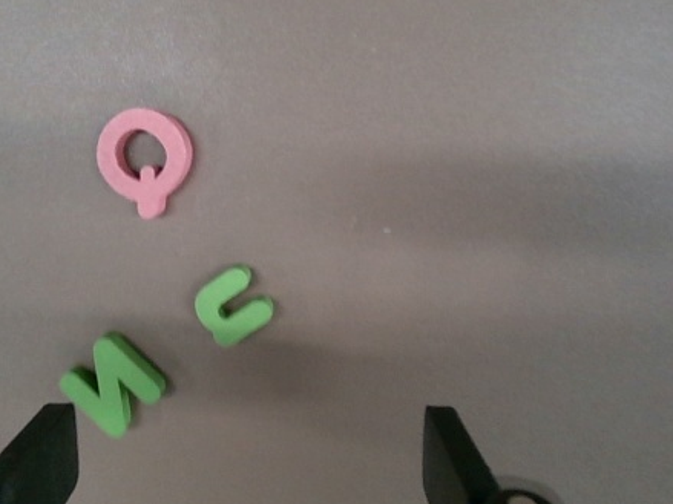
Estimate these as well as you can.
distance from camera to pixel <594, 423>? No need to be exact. 9 inches
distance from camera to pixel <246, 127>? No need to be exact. 8 inches
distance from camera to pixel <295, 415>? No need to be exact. 9 inches
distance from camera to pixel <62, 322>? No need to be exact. 9 inches
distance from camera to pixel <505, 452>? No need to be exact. 9 inches
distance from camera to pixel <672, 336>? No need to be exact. 9 inches
